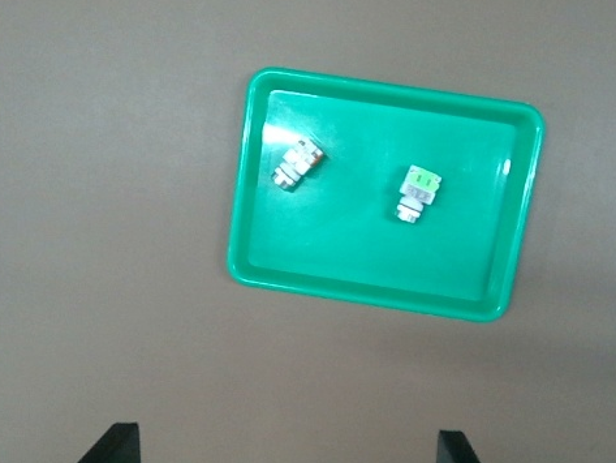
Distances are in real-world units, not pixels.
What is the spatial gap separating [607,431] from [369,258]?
37.7 centimetres

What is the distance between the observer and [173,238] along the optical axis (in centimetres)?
63.1

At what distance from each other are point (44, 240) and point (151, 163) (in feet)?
0.561

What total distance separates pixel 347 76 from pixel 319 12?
0.254ft

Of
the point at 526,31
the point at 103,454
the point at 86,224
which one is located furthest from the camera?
the point at 86,224

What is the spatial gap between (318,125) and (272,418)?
0.372 metres

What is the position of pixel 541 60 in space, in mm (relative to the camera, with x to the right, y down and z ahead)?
(267, -194, 582)

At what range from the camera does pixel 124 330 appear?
2.119ft

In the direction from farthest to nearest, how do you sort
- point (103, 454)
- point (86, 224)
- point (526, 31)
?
point (86, 224) → point (526, 31) → point (103, 454)

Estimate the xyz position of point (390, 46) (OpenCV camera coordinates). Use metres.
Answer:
(0.095, -0.212, 0.593)

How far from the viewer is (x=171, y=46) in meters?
0.611

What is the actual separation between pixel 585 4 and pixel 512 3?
0.081 meters

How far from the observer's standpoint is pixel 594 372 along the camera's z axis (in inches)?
23.89

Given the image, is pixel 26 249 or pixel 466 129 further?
pixel 26 249

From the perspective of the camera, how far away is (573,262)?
1.962 feet

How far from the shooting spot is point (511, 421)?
62.0 cm

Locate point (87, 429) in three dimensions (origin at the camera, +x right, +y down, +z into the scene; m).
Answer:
(-0.295, 0.265, 0.662)

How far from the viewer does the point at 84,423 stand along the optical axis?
66.2 cm

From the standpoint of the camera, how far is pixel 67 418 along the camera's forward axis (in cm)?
66.3

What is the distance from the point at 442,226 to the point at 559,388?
25.5 cm

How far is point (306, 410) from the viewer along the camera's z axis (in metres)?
0.638

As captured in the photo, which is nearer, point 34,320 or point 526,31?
point 526,31

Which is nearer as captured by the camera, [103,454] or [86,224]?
[103,454]
